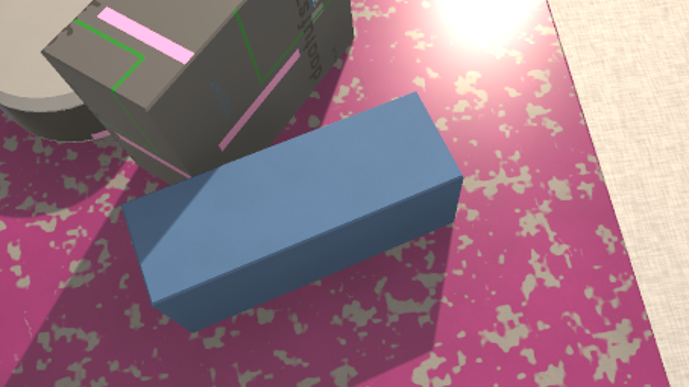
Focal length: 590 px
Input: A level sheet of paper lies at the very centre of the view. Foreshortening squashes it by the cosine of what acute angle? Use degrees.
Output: 26
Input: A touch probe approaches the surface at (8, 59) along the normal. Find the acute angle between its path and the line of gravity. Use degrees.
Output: 0
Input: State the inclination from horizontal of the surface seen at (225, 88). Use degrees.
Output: 90
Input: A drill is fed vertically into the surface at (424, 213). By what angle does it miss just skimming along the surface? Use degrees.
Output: 0
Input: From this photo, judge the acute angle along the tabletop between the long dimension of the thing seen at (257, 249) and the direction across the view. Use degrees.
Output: 22
